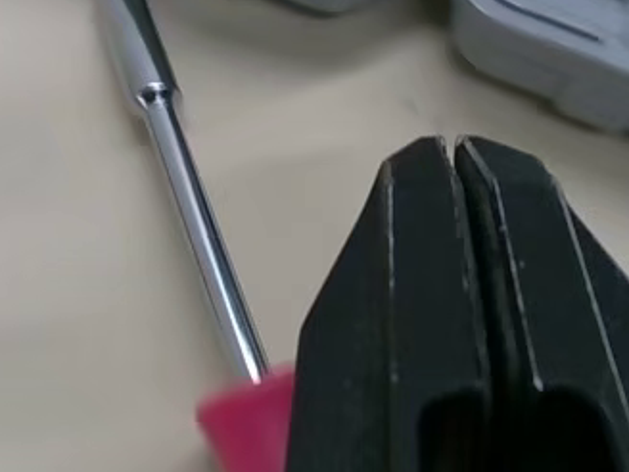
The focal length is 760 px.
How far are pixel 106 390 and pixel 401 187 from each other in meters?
0.069

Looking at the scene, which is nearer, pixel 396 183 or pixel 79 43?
pixel 396 183

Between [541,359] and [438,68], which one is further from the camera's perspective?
[438,68]

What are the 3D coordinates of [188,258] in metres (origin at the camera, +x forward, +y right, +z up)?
(0.129, -0.021, -0.004)

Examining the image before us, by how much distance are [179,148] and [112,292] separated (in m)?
0.027

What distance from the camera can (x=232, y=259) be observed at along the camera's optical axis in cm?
13.3

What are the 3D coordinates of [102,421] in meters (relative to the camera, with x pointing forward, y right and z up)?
(0.121, -0.032, -0.028)

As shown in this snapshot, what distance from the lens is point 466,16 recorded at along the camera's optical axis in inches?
5.63

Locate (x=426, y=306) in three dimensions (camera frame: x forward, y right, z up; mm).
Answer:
(62, 9, -6)

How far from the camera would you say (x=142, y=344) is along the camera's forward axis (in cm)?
12.4

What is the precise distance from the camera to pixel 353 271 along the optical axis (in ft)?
0.224

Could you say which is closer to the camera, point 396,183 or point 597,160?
point 396,183

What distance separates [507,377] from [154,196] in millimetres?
89

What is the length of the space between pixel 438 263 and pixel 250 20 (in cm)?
10.3

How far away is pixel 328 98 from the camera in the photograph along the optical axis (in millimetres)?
147

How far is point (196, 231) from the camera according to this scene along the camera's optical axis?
0.127 meters

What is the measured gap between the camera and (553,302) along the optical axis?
0.061 metres

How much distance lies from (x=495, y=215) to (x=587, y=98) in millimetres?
83

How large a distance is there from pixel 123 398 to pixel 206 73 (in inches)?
2.47

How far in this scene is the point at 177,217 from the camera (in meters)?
0.132

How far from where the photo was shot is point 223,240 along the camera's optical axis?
0.421 ft
